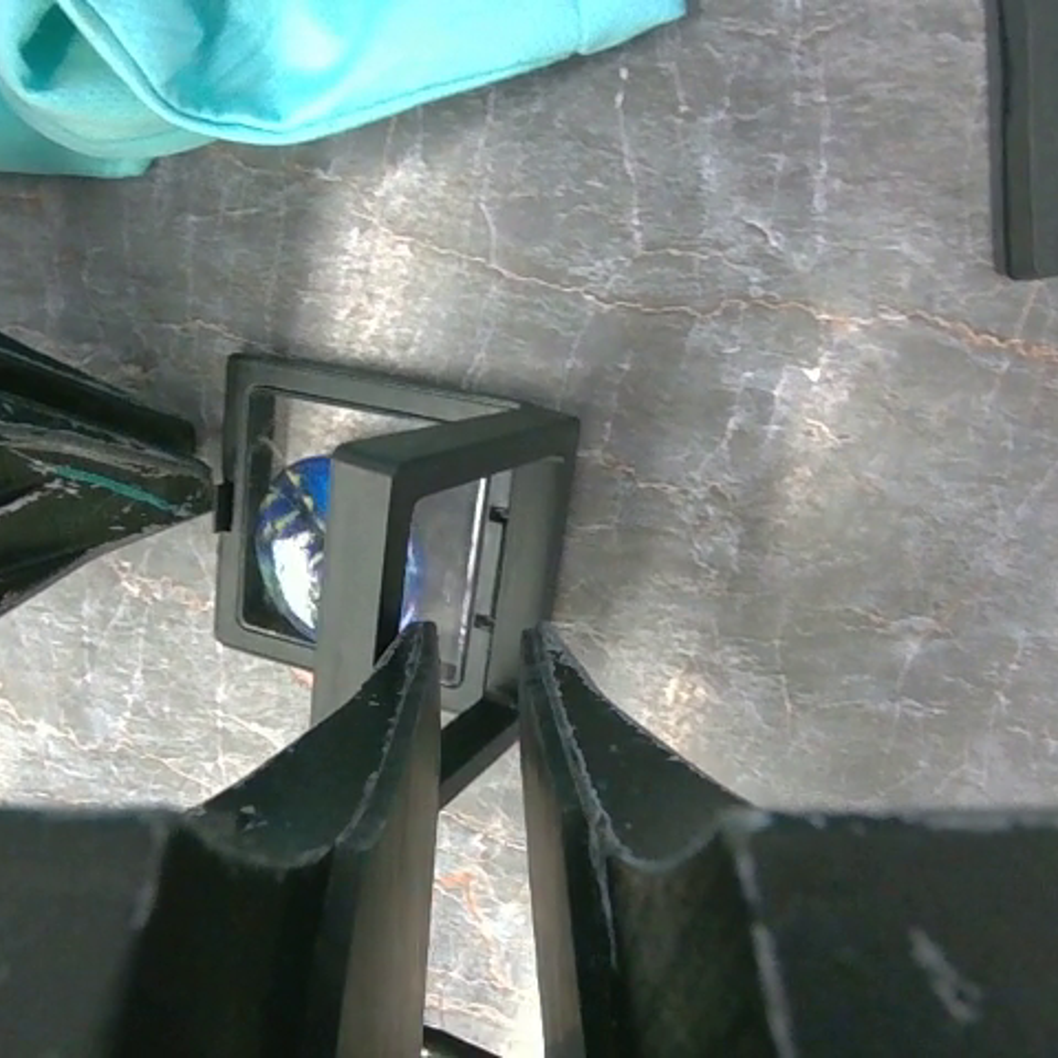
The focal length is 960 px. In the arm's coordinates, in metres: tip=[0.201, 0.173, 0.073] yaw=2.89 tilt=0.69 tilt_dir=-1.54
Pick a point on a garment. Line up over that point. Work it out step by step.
Garment: at (29, 87)
Where the gripper would land: (539, 555)
Offset right in the picture: about -0.082 m
Offset up in the picture: about 0.088 m
Picture right, in the arm's axes = (cos(yaw), sin(yaw)) = (cos(2.89), sin(2.89)) = (-0.969, 0.249)
Picture up, in the arm's axes = (-sin(yaw), cos(yaw)) = (-0.249, -0.969)
Move = offset right * picture right + offset up * picture up = -0.082 * (-0.969, 0.249) + 0.088 * (-0.249, -0.969) = (0.058, -0.106) m
Goal = tip + move = (0.201, 0.173) + (0.058, -0.106) = (0.259, 0.067) m
Distance to move = sqrt(0.058^2 + (-0.106)^2) = 0.121 m
Lined up already (within 0.02 m)? 0.121 >= 0.02, so no
